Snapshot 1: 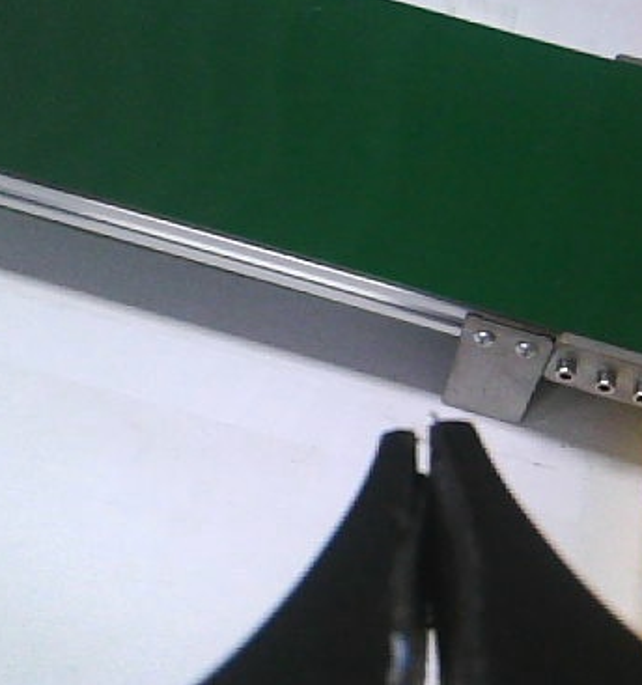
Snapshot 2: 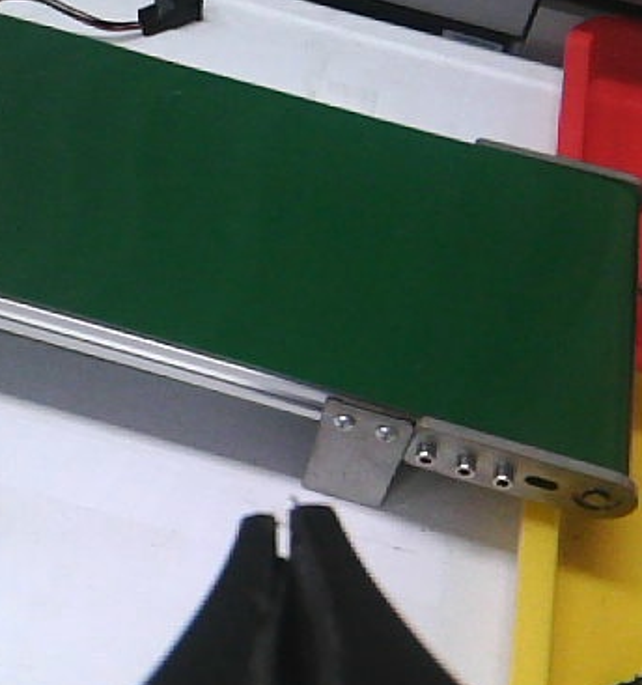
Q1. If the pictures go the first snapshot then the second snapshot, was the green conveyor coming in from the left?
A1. No.

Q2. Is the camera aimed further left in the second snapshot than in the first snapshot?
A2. No.

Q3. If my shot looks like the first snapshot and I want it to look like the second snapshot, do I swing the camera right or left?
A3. Right.

